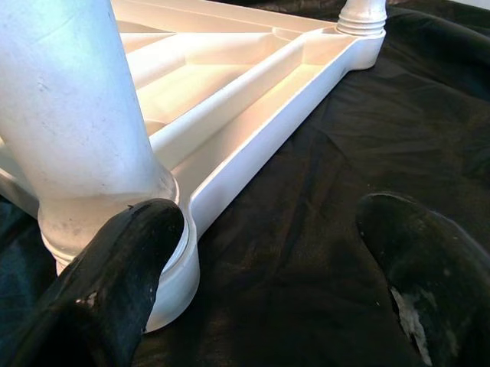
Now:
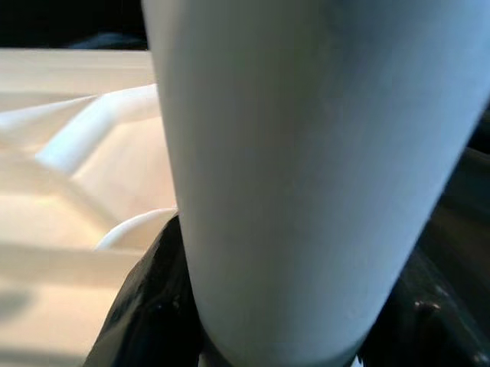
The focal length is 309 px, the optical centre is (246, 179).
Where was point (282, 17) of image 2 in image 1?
out of view
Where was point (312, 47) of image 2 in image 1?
out of view
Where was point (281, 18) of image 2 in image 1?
out of view
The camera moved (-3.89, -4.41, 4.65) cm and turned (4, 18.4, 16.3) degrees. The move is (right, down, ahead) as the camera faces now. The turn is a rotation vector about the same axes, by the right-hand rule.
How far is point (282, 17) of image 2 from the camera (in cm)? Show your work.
Same point in image 1: out of view, so can't triangulate
Estimated depth ~ 3.9 cm
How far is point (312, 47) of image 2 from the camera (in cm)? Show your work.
Same point in image 1: out of view, so can't triangulate
Estimated depth ~ 4.0 cm
